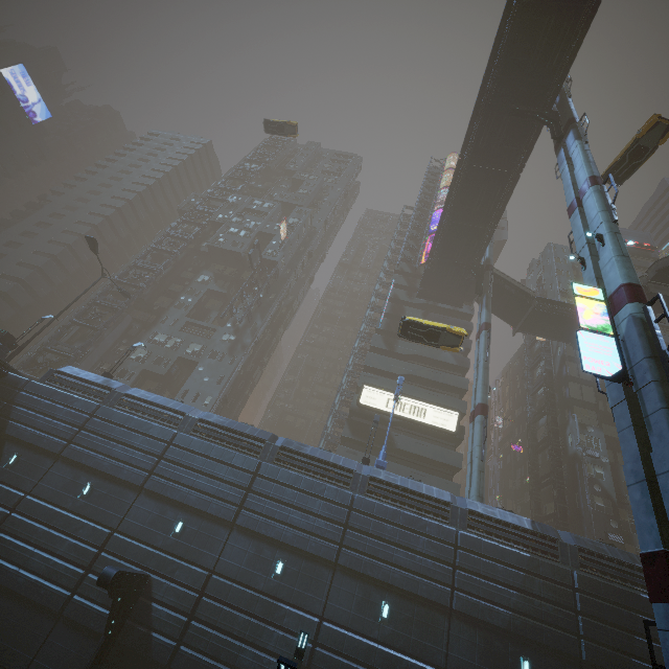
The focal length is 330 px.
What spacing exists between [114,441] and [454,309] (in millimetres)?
39828

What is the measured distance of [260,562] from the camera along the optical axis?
58.0ft

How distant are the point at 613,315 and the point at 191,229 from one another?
58900mm

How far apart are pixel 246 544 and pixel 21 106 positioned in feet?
324

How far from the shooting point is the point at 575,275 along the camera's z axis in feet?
170

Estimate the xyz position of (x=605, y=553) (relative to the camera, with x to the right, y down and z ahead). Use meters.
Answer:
(15.17, 12.24, 18.70)

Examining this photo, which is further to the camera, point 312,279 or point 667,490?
point 312,279

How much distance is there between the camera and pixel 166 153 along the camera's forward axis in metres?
77.2

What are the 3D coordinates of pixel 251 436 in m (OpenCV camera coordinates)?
(-5.50, 6.74, 22.12)

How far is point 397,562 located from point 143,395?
64.9 feet

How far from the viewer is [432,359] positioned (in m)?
40.2

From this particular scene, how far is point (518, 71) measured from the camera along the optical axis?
84.0 feet

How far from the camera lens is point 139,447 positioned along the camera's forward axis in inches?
828

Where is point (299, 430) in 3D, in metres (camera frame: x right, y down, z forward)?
(-6.40, 17.48, 61.12)

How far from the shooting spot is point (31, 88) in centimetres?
7056

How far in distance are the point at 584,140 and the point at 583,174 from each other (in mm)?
3789

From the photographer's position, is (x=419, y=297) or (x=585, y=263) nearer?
(x=585, y=263)

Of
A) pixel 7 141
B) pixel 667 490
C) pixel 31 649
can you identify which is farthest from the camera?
pixel 7 141

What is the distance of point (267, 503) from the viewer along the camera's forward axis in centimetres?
1927

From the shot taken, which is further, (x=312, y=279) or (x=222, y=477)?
(x=312, y=279)

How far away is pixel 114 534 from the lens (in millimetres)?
18109

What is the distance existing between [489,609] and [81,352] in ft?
150

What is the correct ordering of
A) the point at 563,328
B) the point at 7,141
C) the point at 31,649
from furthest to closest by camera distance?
the point at 7,141
the point at 563,328
the point at 31,649
